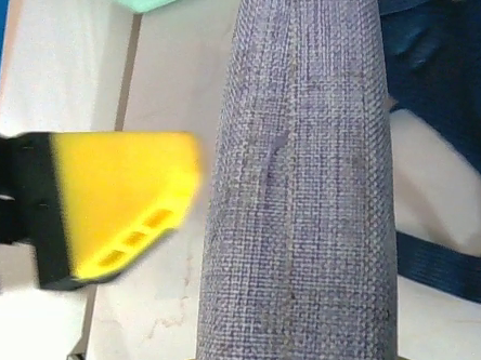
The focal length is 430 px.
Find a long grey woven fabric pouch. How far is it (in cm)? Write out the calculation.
Location: (299, 187)
Endpoints: (207, 231), (394, 231)
Size in the image = 394 - 207 = 187 px
Actual size ≈ 2.9 cm
Distance = focal length × actual size / size in the image = 430 × 2.9 / 187 = 6.7 cm
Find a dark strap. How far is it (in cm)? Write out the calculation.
Location: (464, 270)
Endpoints: (457, 295), (470, 255)
Size in the image = √((470 - 457)² + (295 - 255)²) = 42 px
Actual size ≈ 2.3 cm
Distance = focal length × actual size / size in the image = 430 × 2.3 / 42 = 23.5 cm
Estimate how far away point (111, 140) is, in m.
0.154
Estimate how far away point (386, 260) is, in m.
0.064
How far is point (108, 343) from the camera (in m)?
0.521
